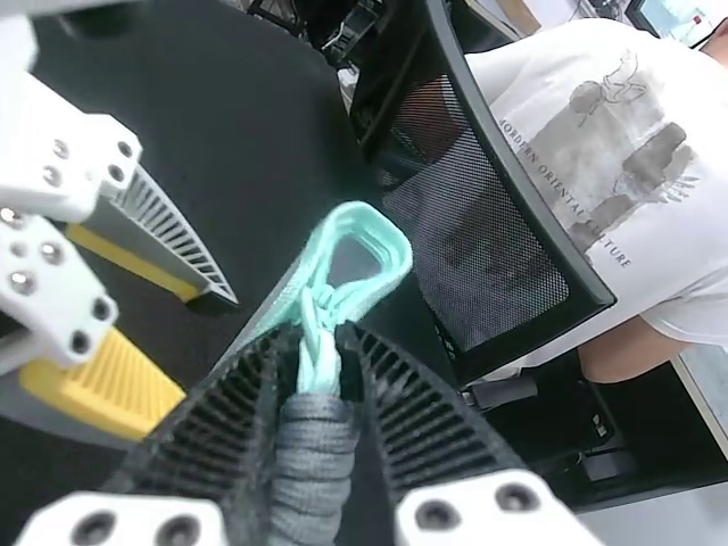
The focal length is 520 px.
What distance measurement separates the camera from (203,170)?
0.491 metres

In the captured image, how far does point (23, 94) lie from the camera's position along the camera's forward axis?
120 millimetres

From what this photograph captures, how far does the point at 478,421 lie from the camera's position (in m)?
0.095

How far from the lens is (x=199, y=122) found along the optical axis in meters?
0.523

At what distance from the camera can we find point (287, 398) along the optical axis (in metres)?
0.113

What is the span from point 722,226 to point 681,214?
4.2cm

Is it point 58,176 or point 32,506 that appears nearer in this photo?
point 58,176

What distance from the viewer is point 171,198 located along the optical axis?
44.6 cm

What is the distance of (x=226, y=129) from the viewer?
54.9 cm

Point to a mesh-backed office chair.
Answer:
[478,228]

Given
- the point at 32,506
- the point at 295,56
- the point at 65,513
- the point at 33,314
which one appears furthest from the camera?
the point at 295,56

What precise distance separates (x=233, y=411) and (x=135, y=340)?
28.9 centimetres

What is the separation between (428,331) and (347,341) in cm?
49.7

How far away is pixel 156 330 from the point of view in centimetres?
37.1

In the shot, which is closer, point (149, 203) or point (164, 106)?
point (149, 203)

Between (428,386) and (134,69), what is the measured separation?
0.505m

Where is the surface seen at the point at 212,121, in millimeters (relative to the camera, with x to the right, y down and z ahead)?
(-151, -150, 539)

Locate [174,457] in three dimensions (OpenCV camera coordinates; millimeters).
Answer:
(-31, 32, 87)
